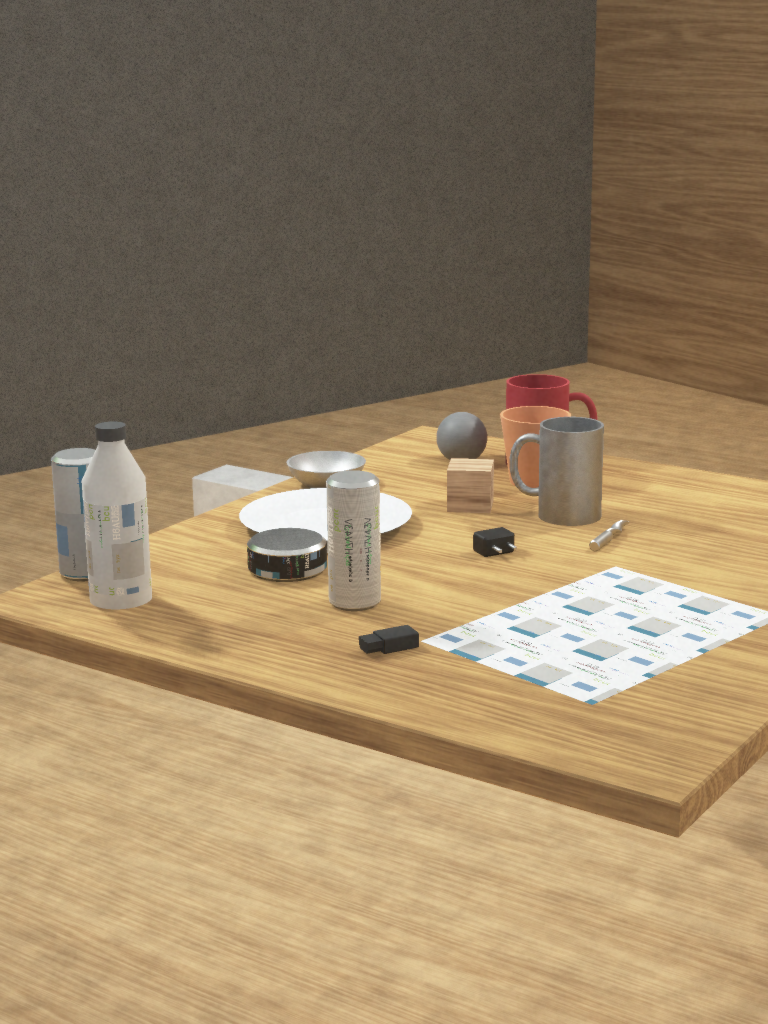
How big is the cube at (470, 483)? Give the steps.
True size ~ 6.4 cm
Edge pixels: (470, 459), (470, 512)
Apparent size = 512 - 459 = 53 px
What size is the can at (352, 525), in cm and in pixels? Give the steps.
True size ~ 13.9 cm
Edge pixels: (352, 471), (354, 610)
Apparent size = sqrt((354 - 352)**2 + (610 - 471)**2) = 139 px
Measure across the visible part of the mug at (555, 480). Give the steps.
True size ~ 12.8 cm
Edge pixels: (554, 523), (557, 417)
Apparent size = sqrt((557 - 554)**2 + (523 - 417)**2) = 106 px
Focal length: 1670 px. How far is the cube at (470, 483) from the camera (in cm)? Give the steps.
Depth = focal length * true size / apparent size = 1670 * 6.4 / 53 = 201.7 cm
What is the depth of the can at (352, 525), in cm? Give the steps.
Depth = focal length * true size / apparent size = 1670 * 13.9 / 139 = 167.0 cm
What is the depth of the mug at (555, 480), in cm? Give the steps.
Depth = focal length * true size / apparent size = 1670 * 12.8 / 106 = 201.7 cm
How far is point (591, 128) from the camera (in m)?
6.342
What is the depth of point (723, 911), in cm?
273.1
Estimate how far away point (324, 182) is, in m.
5.664
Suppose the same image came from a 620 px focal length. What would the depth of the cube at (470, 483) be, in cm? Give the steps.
Depth = focal length * true size / apparent size = 620 * 6.4 / 53 = 74.9 cm
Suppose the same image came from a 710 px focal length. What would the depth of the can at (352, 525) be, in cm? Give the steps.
Depth = focal length * true size / apparent size = 710 * 13.9 / 139 = 71.0 cm
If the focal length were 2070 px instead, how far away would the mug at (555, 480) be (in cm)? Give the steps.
Depth = focal length * true size / apparent size = 2070 * 12.8 / 106 = 250.0 cm
